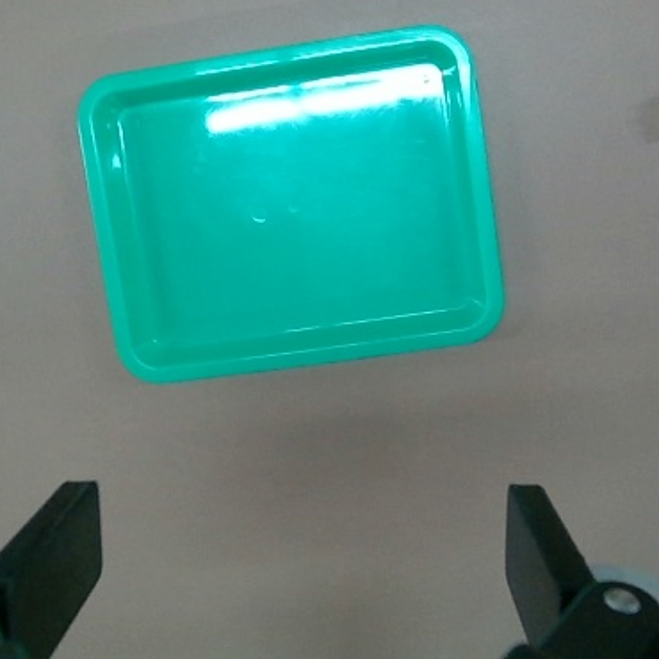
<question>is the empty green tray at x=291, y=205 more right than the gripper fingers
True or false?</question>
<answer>false</answer>
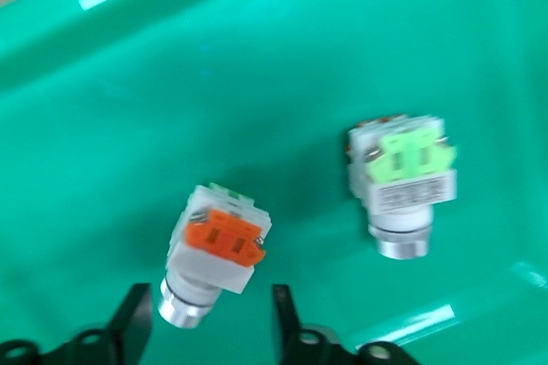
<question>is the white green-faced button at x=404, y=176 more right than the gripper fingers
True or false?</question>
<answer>true</answer>
